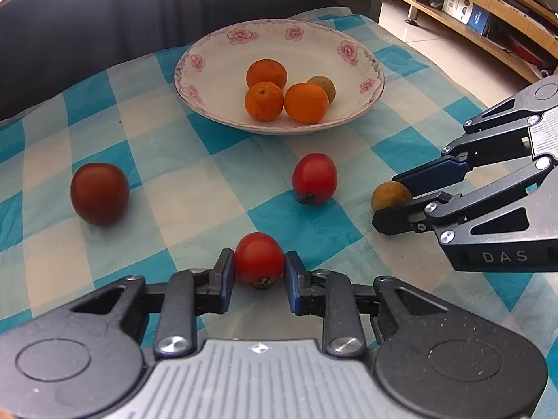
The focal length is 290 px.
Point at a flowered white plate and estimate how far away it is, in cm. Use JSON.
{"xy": [212, 52], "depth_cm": 27.3}
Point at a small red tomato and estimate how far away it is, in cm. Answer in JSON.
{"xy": [259, 258], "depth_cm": 13.7}
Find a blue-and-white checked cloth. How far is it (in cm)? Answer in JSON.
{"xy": [185, 167], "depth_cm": 21.5}
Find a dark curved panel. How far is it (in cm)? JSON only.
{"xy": [98, 4], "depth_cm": 22.0}
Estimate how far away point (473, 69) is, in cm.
86.9
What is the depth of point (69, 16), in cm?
21.0
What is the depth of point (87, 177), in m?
0.163
